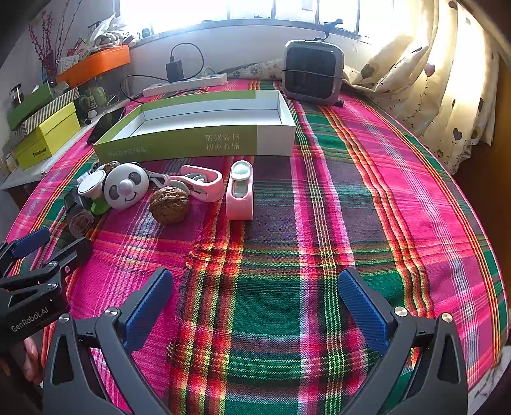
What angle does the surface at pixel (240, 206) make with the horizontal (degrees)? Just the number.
67
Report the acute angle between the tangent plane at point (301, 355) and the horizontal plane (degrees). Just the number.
0
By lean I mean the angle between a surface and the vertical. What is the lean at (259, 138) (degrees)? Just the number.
0
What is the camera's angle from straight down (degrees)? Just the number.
43
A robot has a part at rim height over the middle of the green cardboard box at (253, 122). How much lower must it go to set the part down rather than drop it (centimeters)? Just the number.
3.4
